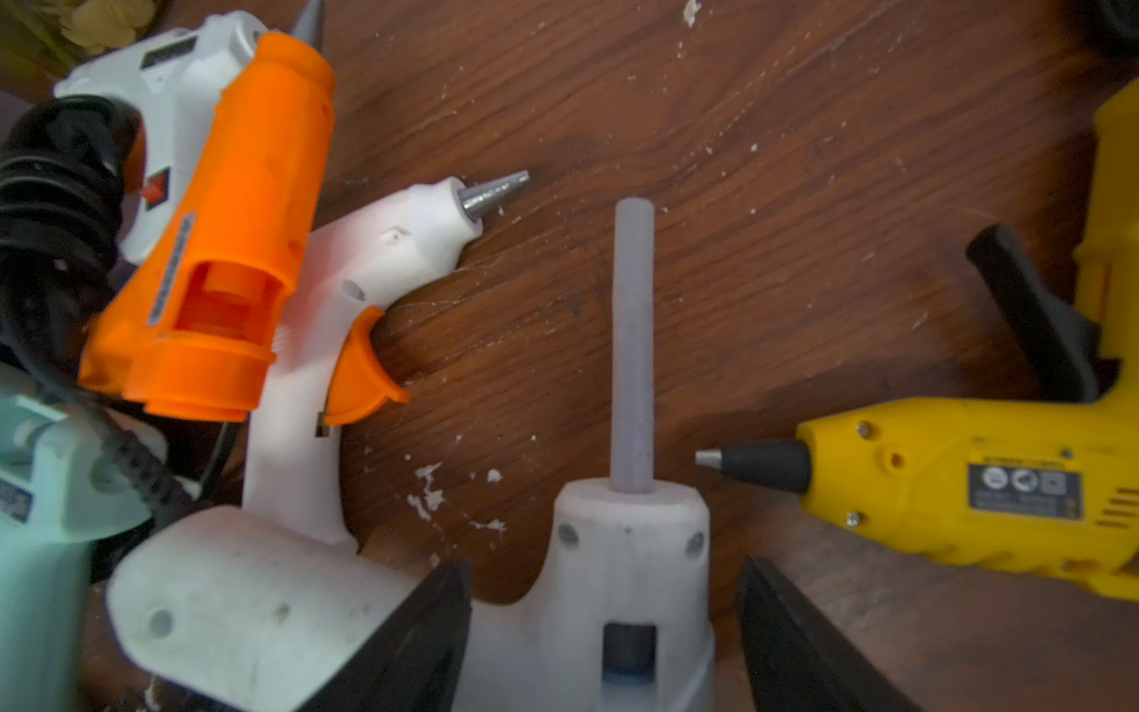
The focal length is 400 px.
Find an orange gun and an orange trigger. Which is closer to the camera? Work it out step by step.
Orange gun: at (228, 246), depth ≈ 10.6 cm
Orange trigger: at (360, 382), depth ≈ 14.2 cm
Depths: 10.6 < 14.2
Answer: orange gun
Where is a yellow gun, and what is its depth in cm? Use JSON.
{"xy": [986, 488], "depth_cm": 8.8}
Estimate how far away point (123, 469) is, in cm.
11.6
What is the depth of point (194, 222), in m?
0.11
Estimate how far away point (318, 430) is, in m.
0.14
